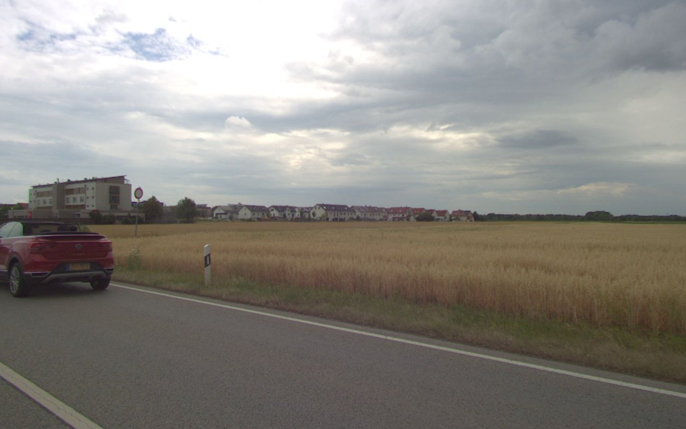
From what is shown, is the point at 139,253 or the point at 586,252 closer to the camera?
the point at 139,253

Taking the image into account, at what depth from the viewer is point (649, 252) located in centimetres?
1116

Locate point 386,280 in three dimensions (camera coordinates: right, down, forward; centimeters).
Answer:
(86, 126, 937)

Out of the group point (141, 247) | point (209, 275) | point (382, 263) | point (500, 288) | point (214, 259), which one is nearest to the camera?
point (500, 288)

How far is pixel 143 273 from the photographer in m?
8.35

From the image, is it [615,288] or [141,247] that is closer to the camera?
[615,288]

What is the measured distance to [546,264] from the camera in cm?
876

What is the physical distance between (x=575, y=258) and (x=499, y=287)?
3.59 meters

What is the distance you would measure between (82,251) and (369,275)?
17.0 ft

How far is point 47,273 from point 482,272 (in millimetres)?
7465

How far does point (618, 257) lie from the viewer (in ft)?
31.5

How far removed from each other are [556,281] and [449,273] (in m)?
1.61

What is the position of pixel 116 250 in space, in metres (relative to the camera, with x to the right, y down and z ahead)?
(-4.01, 0.62, 7.97)

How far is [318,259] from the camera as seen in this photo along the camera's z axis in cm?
1130

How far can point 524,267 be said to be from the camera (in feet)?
29.3

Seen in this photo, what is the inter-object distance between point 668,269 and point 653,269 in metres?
0.38

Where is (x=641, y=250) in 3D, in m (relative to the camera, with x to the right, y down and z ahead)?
(6.92, 0.81, 11.34)

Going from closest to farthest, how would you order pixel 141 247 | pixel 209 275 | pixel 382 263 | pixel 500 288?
pixel 500 288 < pixel 141 247 < pixel 382 263 < pixel 209 275

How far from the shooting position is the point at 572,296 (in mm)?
6980

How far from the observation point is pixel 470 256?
409 inches

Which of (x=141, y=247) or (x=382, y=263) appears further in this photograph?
(x=382, y=263)

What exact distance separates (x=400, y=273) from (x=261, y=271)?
3.75 metres

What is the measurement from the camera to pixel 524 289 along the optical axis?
733cm
